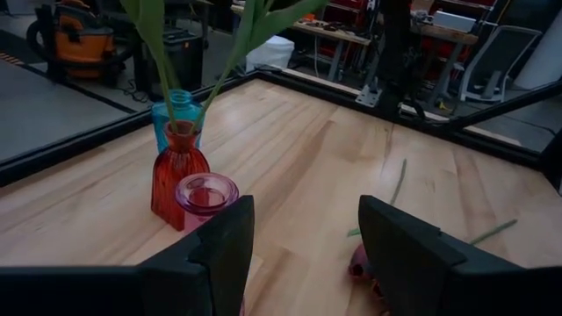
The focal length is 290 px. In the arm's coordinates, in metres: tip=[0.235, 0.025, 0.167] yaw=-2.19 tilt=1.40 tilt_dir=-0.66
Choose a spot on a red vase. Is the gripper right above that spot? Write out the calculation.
Red vase: pixel (180, 161)
Where the gripper would land: below the image
Error right in the image ≈ -0.095 m
Error up in the image ≈ 0.166 m
Image right, in the arm's axes = (cos(yaw), sin(yaw)) = (cos(-2.19), sin(-2.19)) = (-0.580, -0.814)
Image up, in the arm's axes = (-sin(yaw), cos(yaw)) = (0.814, -0.580)
Move = error right × image right + error up × image up = -0.095 × (-0.580, -0.814) + 0.166 × (0.814, -0.580) = (0.190, -0.019) m
New position = tip + move = (0.235, 0.025) + (0.190, -0.019) = (0.425, 0.006) m
Length of the move = √(0.190² + (-0.019)²) = 0.191 m
Lined up (within 0.02 m)? 0.191 ≥ 0.02, so no
